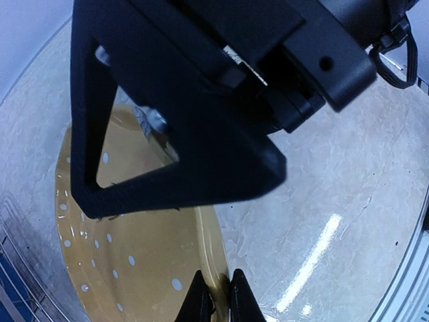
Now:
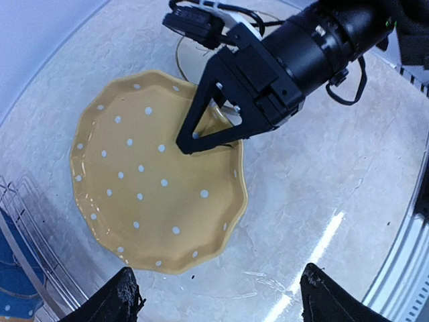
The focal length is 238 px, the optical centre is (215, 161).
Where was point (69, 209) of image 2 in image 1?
[52, 236]
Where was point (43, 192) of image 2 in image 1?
[25, 216]
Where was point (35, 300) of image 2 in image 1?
out of view
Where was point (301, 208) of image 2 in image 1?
[306, 234]
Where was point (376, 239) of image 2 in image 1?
[383, 260]
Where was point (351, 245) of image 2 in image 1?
[358, 269]
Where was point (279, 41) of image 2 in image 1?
moved
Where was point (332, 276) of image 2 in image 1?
[337, 302]
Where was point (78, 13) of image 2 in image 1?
[57, 14]
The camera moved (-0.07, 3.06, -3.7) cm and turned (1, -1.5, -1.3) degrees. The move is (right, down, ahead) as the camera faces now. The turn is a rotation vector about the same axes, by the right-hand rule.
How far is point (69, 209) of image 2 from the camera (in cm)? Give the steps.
Match in image 1: (52, 236)
Lens distortion: too large to triangulate
Estimated depth ≈ 30.1 cm
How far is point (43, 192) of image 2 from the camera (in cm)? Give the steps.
Match in image 1: (25, 216)
Lens distortion: too large to triangulate
Estimated depth ≈ 31.1 cm
